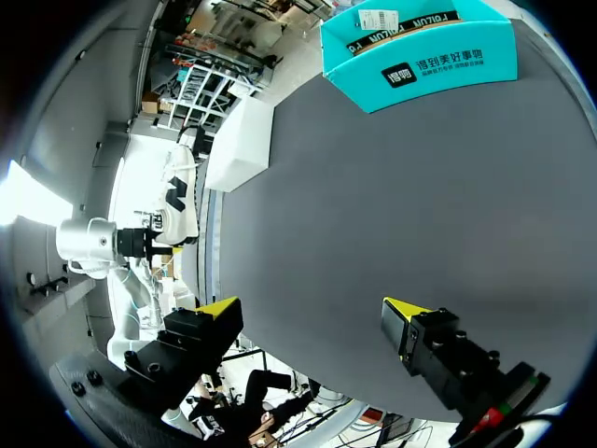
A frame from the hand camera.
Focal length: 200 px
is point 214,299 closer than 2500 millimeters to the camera Yes.
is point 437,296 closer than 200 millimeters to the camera No.
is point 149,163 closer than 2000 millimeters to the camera No.
